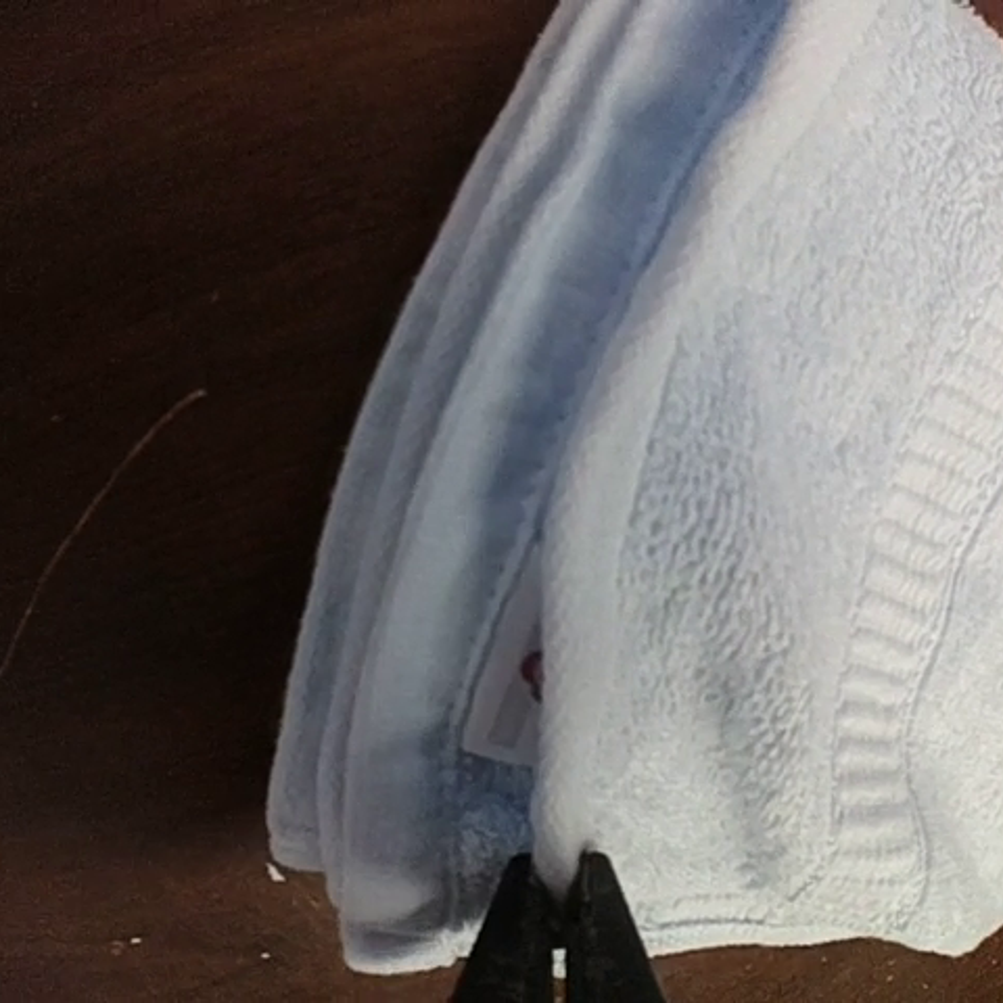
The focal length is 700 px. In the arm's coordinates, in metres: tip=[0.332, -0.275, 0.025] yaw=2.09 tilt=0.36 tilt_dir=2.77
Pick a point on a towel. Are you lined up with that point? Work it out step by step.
Towel: pixel (763, 542)
Where the gripper would land: (543, 856)
Gap right in the picture ≈ 0.033 m
Gap up in the picture ≈ 0.048 m
Picture right, in the arm's axes = (cos(yaw), sin(yaw)) = (cos(2.09), sin(2.09)) = (-0.496, 0.868)
Picture up, in the arm's axes = (-sin(yaw), cos(yaw)) = (-0.868, -0.496)
Move = gap right × picture right + gap up × picture up = 0.033 × (-0.496, 0.868) + 0.048 × (-0.868, -0.496) = (-0.058, 0.005) m
Target = tip + move = (0.332, -0.275) + (-0.058, 0.005) = (0.274, -0.270) m
Distance to move = √((-0.058)² + 0.005²) = 0.058 m
Lined up (within 0.02 m)? 0.058 ≥ 0.02, so no
